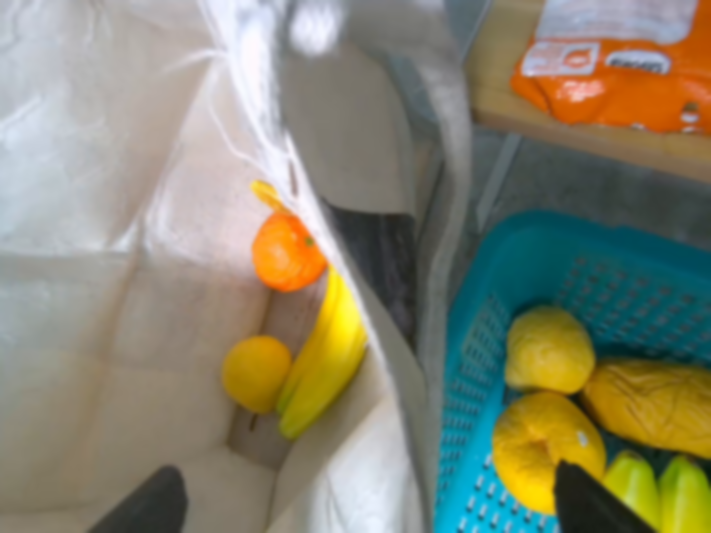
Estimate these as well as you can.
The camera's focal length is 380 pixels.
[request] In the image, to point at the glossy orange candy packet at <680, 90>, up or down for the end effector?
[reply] Looks like up.
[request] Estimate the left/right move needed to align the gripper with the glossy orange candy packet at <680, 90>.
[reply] 12.3 centimetres right.
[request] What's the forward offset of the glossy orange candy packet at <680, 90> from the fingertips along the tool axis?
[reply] That'd be 9.8 centimetres.
